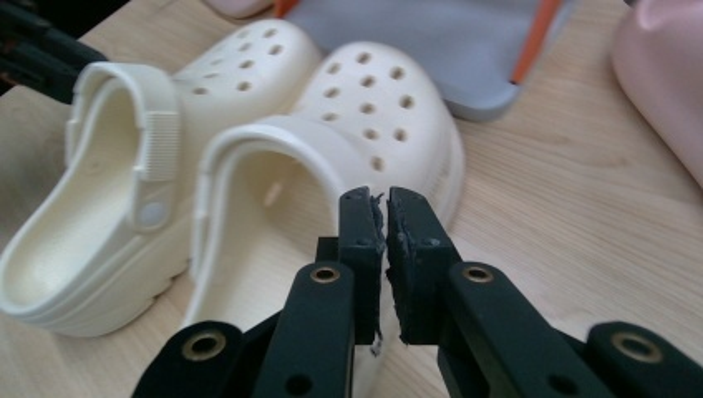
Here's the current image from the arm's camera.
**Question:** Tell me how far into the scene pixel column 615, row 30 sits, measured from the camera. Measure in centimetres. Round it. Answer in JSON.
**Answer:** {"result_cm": 24}

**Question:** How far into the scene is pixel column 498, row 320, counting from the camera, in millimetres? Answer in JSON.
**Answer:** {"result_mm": 59}

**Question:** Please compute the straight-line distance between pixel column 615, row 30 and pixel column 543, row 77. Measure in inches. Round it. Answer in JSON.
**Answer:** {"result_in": 2}

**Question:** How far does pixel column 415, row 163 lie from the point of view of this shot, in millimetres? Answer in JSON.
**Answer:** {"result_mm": 183}

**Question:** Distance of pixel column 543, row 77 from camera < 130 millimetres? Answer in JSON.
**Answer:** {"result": false}

